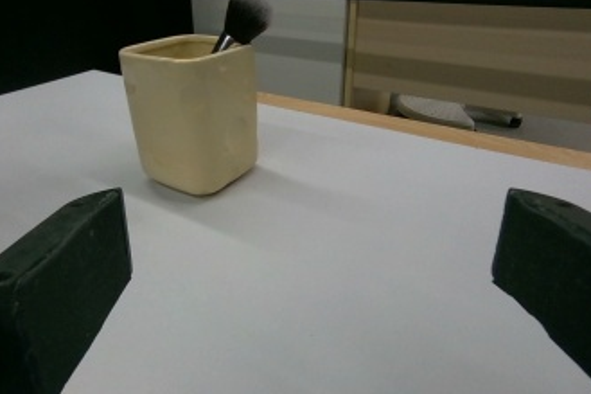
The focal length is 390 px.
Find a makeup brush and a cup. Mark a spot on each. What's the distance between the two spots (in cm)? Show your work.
Makeup brush: pixel (248, 9), depth ~ 28.2 cm
Cup: pixel (191, 85), depth ~ 26.0 cm
Offset across the image ~ 7.0 cm
Depth offset = 28.2 - 26.0 = 2.2 cm
Straight-line distance = sqrt(offset across the image**2 + depth offset**2) = sqrt(7.0**2 + 2.2**2) = 7.3 cm
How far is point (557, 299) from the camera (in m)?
0.066
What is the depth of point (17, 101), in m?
0.530
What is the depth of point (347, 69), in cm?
151.3
